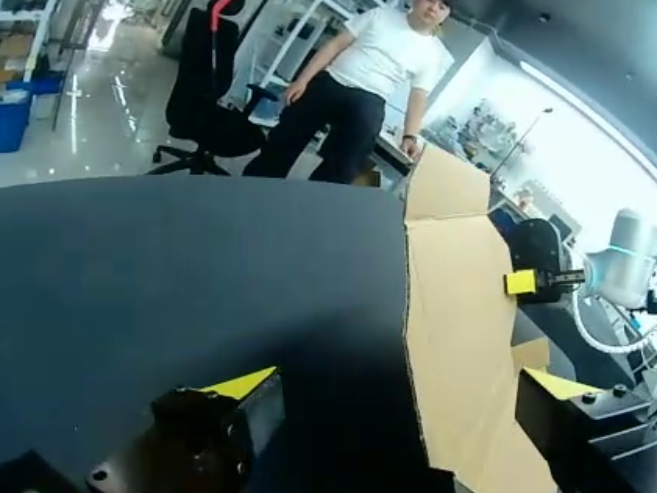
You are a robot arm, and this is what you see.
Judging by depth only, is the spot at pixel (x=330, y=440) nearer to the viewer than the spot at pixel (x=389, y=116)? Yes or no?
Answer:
Yes
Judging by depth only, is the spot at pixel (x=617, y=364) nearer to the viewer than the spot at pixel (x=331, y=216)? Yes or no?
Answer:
No
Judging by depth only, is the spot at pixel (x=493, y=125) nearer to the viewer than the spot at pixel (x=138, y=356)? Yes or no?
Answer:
No
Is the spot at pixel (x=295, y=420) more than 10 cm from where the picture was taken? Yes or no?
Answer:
Yes
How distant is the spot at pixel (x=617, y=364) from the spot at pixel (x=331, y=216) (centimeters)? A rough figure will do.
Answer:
120 cm
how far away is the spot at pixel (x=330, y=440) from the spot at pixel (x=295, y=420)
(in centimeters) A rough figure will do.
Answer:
3 cm
